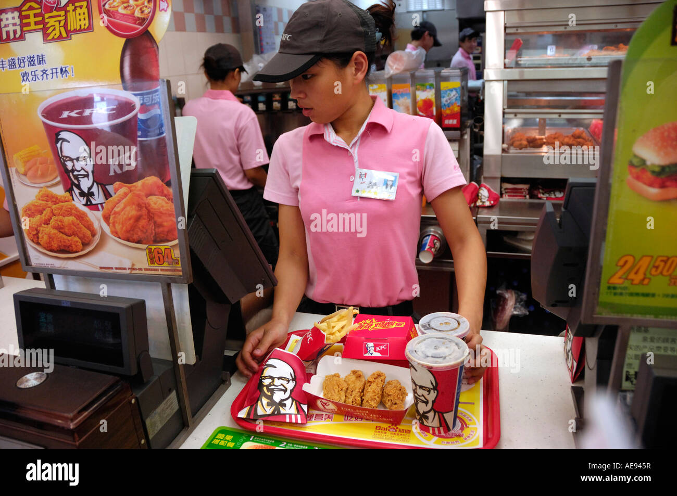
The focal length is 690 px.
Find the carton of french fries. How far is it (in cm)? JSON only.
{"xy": [325, 334], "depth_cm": 113.4}
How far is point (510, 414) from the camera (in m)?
1.030
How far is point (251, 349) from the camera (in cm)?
116.3
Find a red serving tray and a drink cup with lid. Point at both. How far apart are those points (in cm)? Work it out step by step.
Red serving tray: pixel (325, 439), depth: about 97.1 cm
Drink cup with lid: pixel (436, 380), depth: about 90.3 cm
Offset across the image: about 17.4 cm
Depth offset = 97.1 - 90.3 = 6.8 cm
Total distance = sqrt(offset across the image^2 + depth offset^2) = sqrt(17.4^2 + 6.8^2) = 18.7 cm
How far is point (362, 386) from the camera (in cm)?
103.0
